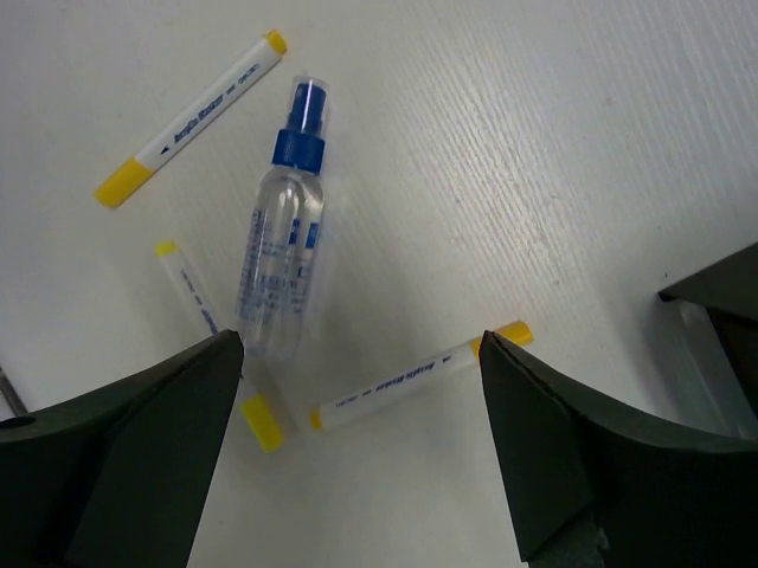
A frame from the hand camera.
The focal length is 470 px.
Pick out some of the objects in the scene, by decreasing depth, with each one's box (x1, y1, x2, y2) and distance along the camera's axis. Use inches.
1. yellow and white marker: [156, 241, 283, 453]; 9.8 in
2. yellow and white marker: [310, 321, 533, 431]; 9.7 in
3. yellow and white marker: [94, 30, 287, 208]; 8.7 in
4. clear spray bottle: [236, 77, 327, 360]; 8.6 in

